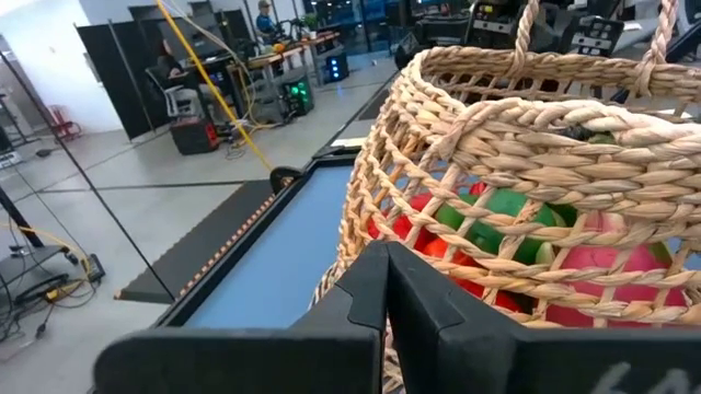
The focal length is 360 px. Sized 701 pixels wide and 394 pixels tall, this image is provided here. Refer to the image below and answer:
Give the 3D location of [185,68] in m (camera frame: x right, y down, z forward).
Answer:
(-1.952, -1.539, 4.099)

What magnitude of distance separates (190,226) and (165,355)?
9.369 feet

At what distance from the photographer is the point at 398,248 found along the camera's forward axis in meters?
0.10

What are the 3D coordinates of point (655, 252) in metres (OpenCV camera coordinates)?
(0.152, 0.026, 0.176)

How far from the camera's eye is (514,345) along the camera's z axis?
0.04 m

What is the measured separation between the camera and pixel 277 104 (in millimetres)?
4689

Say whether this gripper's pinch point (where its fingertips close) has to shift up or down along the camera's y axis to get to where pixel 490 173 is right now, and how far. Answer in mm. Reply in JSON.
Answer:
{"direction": "up", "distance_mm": 33}

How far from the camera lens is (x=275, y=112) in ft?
15.61

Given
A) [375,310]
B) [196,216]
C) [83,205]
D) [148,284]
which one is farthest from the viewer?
[83,205]

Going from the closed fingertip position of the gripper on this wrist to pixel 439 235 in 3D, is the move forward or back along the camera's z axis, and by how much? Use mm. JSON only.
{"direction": "forward", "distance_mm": 99}

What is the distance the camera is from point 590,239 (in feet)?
0.57

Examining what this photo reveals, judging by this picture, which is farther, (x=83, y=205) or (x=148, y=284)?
(x=83, y=205)

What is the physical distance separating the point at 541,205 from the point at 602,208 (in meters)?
0.03

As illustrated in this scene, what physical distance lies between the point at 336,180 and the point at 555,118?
0.57 meters

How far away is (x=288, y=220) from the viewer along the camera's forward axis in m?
0.62

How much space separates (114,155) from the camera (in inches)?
194.89

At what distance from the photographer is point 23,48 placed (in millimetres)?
4716

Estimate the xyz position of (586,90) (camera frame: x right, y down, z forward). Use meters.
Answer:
(0.239, -0.113, 0.360)

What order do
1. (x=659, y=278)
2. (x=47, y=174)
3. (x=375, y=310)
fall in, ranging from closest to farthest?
(x=375, y=310) < (x=659, y=278) < (x=47, y=174)

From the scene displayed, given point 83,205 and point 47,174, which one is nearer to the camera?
point 83,205

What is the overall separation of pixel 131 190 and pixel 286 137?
170.6 cm

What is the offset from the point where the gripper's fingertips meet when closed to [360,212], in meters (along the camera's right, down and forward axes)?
(-0.004, -0.009, 0.165)

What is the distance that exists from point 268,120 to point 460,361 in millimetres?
5028

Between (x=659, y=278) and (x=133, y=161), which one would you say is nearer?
(x=659, y=278)

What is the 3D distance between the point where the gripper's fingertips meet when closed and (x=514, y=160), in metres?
0.11

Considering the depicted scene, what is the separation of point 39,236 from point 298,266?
3002 millimetres

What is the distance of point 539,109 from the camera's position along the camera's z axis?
0.554ft
